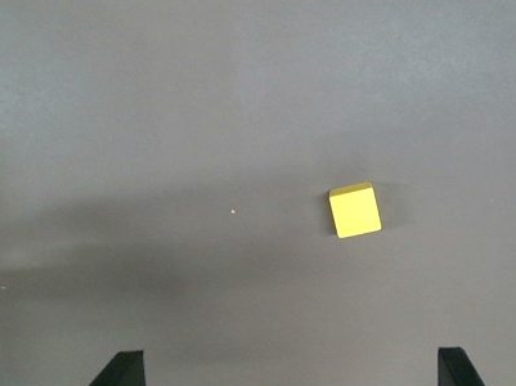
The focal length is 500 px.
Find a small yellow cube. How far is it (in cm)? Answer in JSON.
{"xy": [354, 206], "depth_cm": 55.2}
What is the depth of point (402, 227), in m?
0.60
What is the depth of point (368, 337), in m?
0.62
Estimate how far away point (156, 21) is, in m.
0.58
